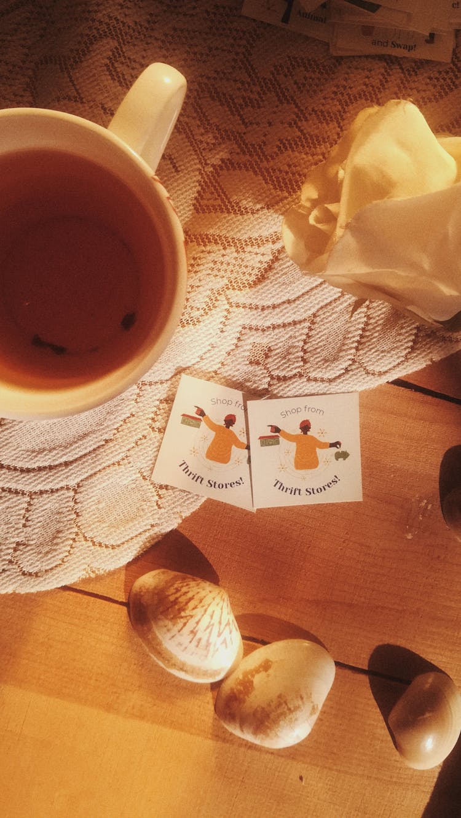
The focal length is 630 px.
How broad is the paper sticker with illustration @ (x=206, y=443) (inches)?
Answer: 1.4 inches
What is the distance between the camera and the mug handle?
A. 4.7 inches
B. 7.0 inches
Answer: B.
